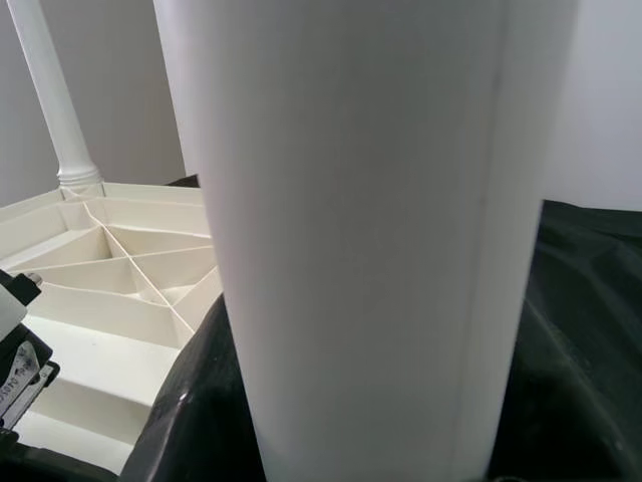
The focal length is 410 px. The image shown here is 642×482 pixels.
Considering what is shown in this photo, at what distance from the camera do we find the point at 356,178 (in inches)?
2.02

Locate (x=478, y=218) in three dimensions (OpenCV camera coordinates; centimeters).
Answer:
(2.1, -0.2, 5.4)

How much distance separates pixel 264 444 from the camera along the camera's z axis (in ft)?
0.196

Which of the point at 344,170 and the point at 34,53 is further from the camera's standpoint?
the point at 34,53

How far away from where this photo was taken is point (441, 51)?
4.6cm

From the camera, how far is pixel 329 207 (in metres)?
0.053

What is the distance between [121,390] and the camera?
24.7cm

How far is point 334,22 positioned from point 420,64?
0.43 inches

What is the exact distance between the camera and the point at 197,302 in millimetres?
327

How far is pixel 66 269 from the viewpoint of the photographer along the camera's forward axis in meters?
0.366

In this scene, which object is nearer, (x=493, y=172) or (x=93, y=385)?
(x=493, y=172)

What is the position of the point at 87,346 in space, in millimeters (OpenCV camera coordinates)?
(-165, 78, 284)

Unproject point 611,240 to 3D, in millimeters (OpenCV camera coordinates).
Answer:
(329, 5, 459)

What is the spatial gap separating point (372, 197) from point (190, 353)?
0.126 feet

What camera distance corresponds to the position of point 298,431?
5.6 cm

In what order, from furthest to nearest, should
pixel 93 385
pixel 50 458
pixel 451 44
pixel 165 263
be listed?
pixel 165 263
pixel 93 385
pixel 50 458
pixel 451 44

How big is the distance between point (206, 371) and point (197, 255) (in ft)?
1.122

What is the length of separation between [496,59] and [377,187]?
20mm

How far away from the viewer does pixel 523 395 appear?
0.060 meters

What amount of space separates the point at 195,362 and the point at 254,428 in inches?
0.53

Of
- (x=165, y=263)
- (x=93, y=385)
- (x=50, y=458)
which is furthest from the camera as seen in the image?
(x=165, y=263)

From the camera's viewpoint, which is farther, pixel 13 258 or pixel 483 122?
pixel 13 258
